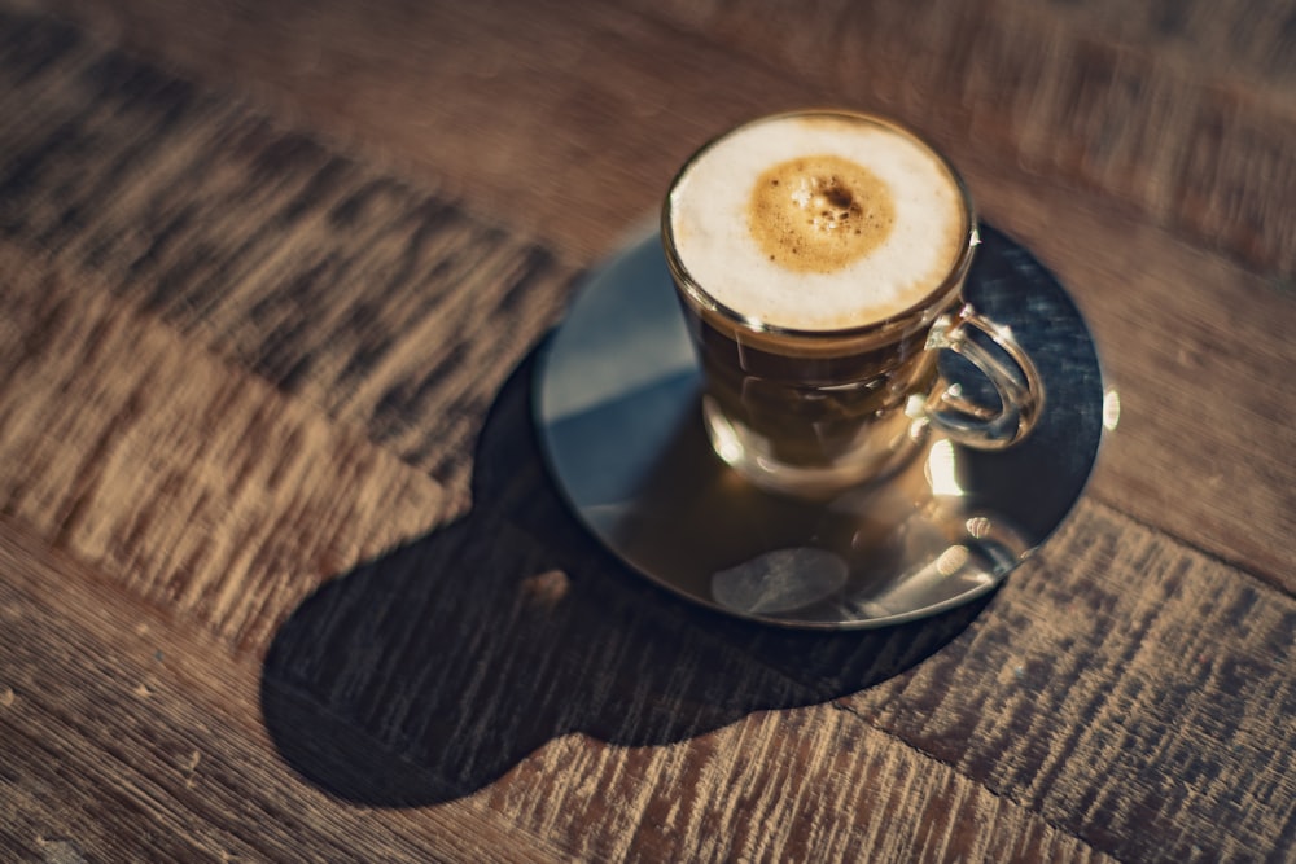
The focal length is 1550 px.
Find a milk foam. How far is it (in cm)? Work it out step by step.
Position in the image: (846, 284)
Endpoints: (670, 222), (966, 227)
Span in pixels = sqrt((966 - 670)^2 + (227 - 222)^2) = 296 px
Actual span: about 6.7 cm
Depth = focal length * actual span / span in pixels = 1550 * 6.7 / 296 = 35.1 cm
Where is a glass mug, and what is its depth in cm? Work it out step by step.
Position in the image: (833, 302)
Endpoints: (751, 123), (906, 460)
Span in pixels = sqrt((906 - 751)^2 + (460 - 123)^2) = 371 px
Actual span: about 8.5 cm
Depth = focal length * actual span / span in pixels = 1550 * 8.5 / 371 = 35.5 cm
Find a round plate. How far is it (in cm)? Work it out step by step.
Position in the image: (800, 540)
Endpoints: (543, 443), (1087, 478)
Span in pixels = sqrt((1087 - 543)^2 + (478 - 443)^2) = 545 px
Actual span: about 13.3 cm
Depth = focal length * actual span / span in pixels = 1550 * 13.3 / 545 = 37.8 cm
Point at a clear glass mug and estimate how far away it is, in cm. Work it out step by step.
Position in the image: (852, 371)
Endpoints: (701, 368), (1038, 376)
Span in pixels = sqrt((1038 - 701)^2 + (376 - 368)^2) = 337 px
Actual span: about 7.9 cm
Depth = focal length * actual span / span in pixels = 1550 * 7.9 / 337 = 36.3 cm
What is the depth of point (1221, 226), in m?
0.406
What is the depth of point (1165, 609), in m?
0.362
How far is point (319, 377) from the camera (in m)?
0.405
